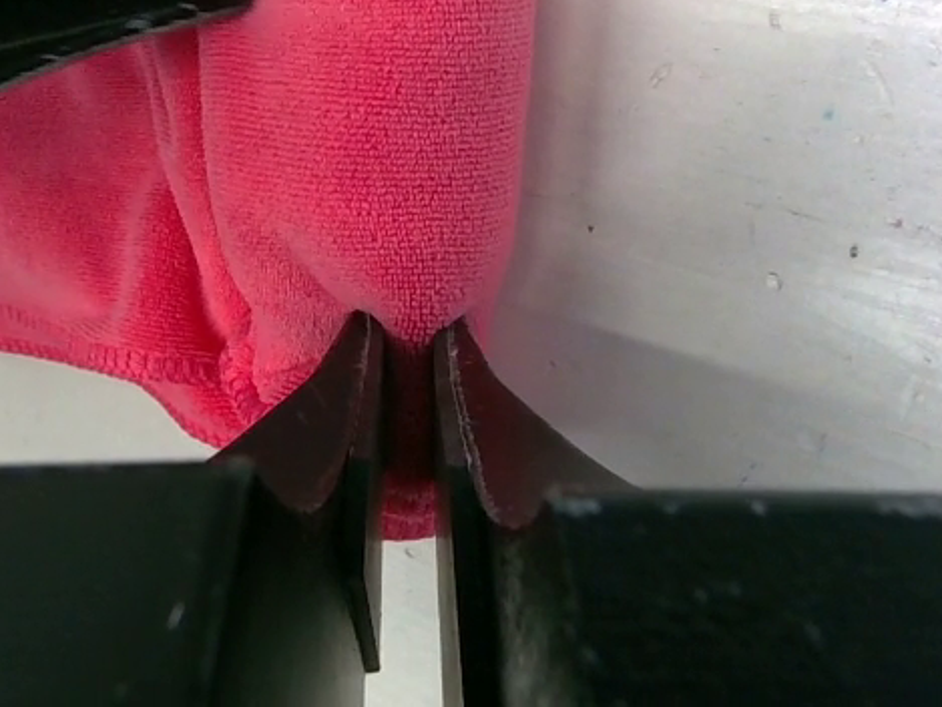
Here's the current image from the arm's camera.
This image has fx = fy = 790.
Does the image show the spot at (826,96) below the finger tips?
no

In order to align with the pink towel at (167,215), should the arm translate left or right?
left

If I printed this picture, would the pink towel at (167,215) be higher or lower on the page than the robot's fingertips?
higher

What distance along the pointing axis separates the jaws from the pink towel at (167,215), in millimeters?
approx. 30 mm

